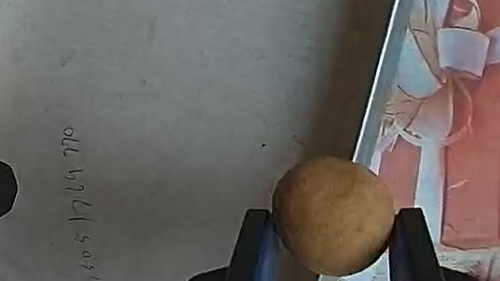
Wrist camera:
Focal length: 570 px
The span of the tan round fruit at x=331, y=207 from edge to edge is 1.0 inches.
